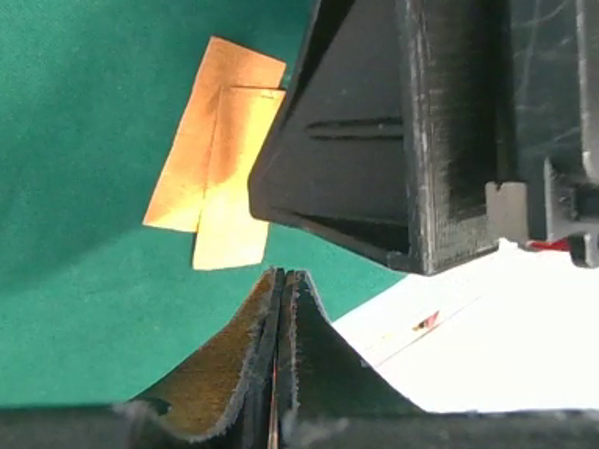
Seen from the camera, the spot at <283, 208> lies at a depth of 154 millimetres.
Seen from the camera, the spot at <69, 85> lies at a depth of 147 millimetres.
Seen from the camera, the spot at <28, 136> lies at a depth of 149 millimetres.
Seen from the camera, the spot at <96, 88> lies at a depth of 150 millimetres.
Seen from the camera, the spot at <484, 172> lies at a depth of 103 millimetres.
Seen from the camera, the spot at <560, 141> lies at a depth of 80 millimetres.
